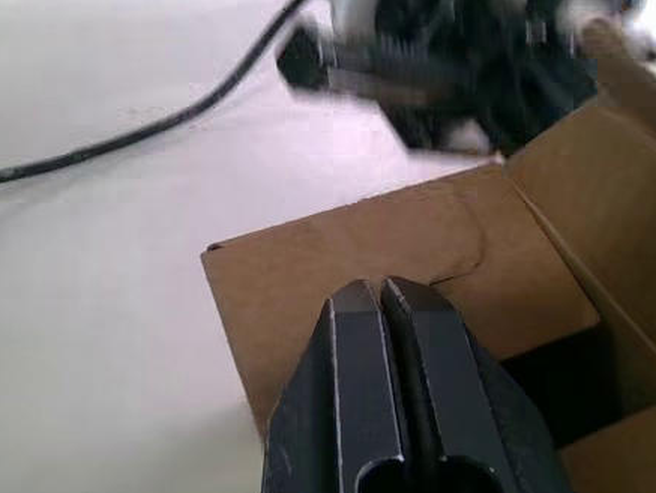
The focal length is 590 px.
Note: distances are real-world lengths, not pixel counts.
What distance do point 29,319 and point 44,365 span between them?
0.02 m

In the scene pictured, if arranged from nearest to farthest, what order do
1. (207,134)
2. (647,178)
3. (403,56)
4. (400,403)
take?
1. (400,403)
2. (647,178)
3. (403,56)
4. (207,134)

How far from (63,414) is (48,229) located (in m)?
0.07

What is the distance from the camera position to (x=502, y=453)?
0.06 meters

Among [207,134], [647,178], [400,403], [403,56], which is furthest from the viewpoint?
[207,134]

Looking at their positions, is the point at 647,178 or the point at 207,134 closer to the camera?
the point at 647,178

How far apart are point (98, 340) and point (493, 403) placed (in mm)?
142

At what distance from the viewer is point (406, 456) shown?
60mm

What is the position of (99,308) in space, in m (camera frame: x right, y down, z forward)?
(-0.072, 0.020, 0.185)

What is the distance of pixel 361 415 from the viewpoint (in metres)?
0.06

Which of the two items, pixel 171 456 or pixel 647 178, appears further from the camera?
pixel 171 456

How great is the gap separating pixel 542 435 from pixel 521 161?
0.239 feet

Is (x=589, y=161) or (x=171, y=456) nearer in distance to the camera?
(x=589, y=161)

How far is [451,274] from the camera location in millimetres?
113

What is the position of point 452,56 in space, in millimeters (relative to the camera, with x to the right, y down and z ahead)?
(30, -45, 142)

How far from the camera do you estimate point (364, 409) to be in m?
0.06

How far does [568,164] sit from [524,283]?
0.079 feet

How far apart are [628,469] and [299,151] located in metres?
0.17

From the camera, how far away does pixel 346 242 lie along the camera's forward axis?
11.9 centimetres

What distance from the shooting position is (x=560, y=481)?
5.9 cm

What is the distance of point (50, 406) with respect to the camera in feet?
0.54

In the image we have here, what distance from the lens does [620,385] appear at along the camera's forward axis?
0.10m

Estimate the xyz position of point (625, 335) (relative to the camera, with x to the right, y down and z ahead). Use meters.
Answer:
(0.051, 0.015, 0.100)
